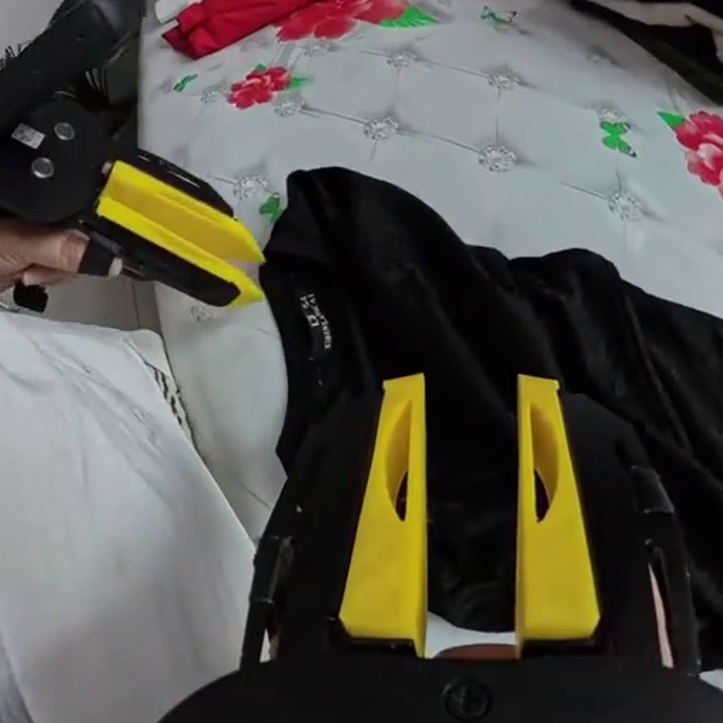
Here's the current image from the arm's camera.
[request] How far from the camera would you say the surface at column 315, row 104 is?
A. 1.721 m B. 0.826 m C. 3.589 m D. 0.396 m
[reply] D. 0.396 m
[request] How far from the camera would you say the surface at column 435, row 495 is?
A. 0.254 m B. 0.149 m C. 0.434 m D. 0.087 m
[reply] A. 0.254 m
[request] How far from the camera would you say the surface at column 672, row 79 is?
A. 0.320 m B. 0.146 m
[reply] A. 0.320 m
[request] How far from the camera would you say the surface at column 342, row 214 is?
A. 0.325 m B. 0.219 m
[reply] A. 0.325 m
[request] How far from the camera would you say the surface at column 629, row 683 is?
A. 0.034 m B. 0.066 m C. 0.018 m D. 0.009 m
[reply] A. 0.034 m
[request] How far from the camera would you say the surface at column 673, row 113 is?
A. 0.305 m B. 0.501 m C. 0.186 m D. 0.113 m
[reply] A. 0.305 m
